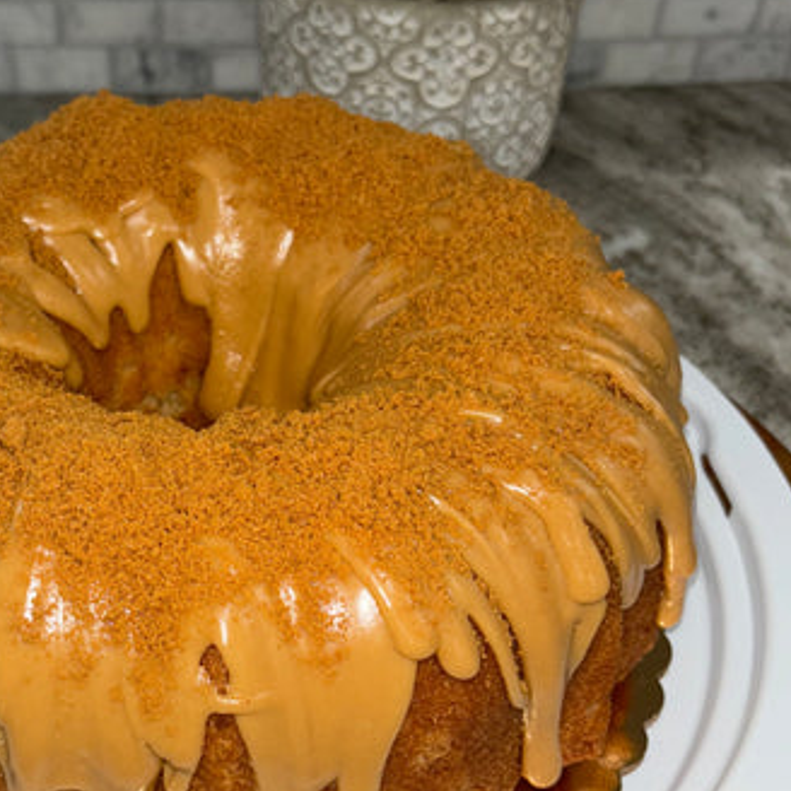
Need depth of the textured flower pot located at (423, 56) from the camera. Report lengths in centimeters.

It's roughly 94.0 cm from the lens.

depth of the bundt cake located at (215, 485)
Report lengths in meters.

I'd say 0.694 m.

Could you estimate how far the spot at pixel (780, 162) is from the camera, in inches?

Somewhere near 42.4 in.

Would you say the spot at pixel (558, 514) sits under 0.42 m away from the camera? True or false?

false

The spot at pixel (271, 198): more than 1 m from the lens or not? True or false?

false

